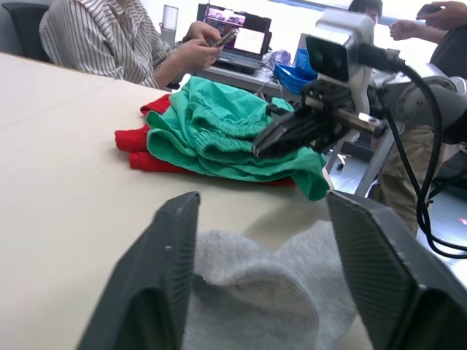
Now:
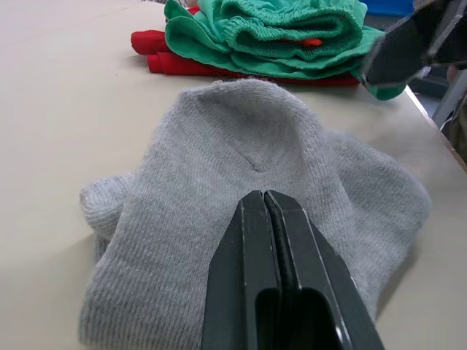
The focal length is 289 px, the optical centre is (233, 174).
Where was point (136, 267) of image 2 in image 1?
out of view
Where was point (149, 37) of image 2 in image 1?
[131, 139]
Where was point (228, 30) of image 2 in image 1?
[198, 142]
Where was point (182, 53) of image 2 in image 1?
[159, 156]
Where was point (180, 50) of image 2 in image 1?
[158, 153]
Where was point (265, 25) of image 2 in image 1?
[227, 136]
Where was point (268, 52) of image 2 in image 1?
[228, 160]
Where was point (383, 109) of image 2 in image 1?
[314, 206]
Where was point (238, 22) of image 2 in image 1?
[206, 136]
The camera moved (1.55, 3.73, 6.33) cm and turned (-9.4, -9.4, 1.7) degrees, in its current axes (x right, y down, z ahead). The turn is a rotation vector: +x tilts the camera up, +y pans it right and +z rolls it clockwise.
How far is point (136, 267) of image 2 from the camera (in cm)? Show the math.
Same point in image 1: out of view, so can't triangulate
Estimated depth ≈ 7.3 cm
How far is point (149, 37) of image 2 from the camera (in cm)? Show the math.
Same point in image 1: (131, 139)
Lens distortion: small
Corrected for the turn = (131, 139) rotated by (9.4, 9.4, -1.7) degrees = (178, 94)
Parallax in y = 94 - 37 = 57 px
Pixels from centre = 94 - 174 = -80 px
Depth = (focal length * move down - pixels from centre * move ahead) / parallax = (289 * 3.73 - (-80) * 6.33) / 57 = (1077.97 - (-506.4)) / 57 = 1584.37 / 57 = 27.8 cm
